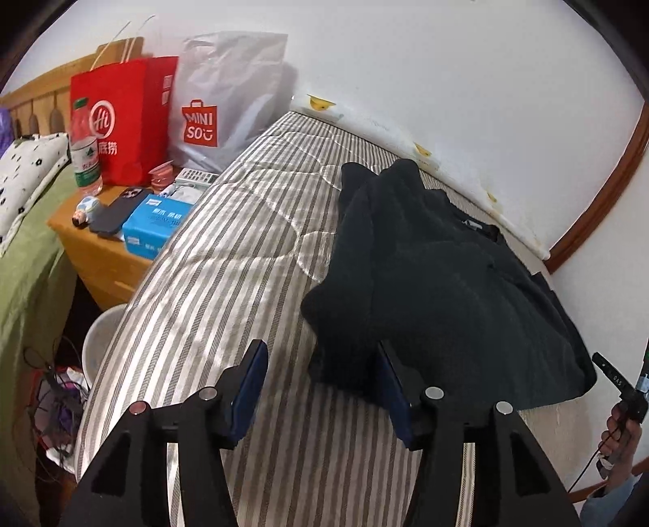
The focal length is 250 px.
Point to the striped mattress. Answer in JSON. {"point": [243, 260]}
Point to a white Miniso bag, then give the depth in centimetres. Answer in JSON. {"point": [219, 97], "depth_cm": 32.5}
